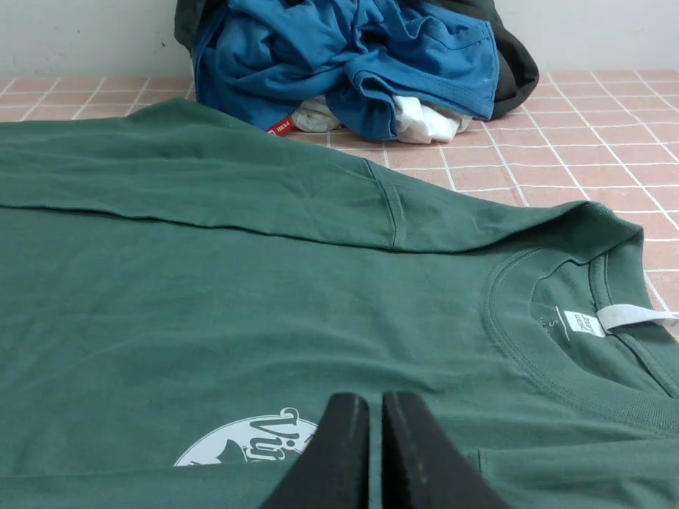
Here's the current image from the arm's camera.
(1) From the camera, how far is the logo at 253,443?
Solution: Roughly 31.0 centimetres
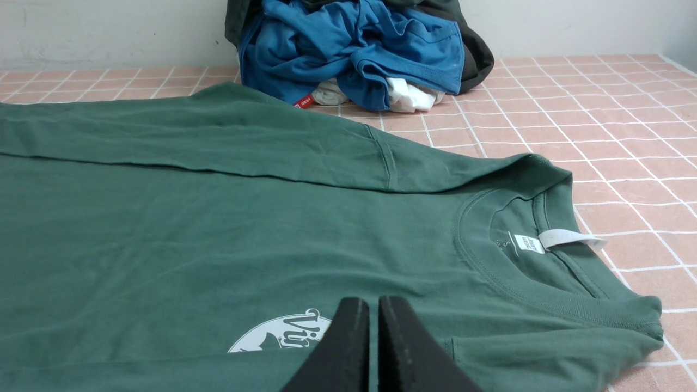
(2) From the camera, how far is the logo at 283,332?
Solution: Roughly 29.7 centimetres
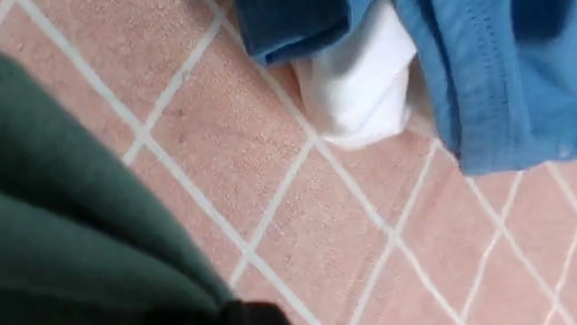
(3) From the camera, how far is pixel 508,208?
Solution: Roughly 39.0 centimetres
